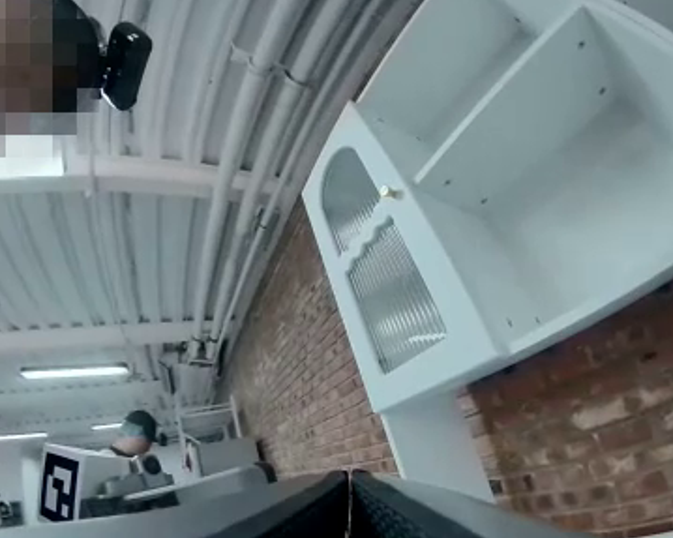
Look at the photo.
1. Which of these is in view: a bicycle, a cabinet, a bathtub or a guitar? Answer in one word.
Cabinet
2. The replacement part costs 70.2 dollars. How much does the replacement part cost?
The replacement part costs 70.2 dollars.
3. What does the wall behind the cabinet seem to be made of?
The wall seems to be made of brick.
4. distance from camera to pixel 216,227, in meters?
roughly 1.63 meters
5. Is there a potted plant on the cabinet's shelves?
No, there is no potted plant on the shelves.
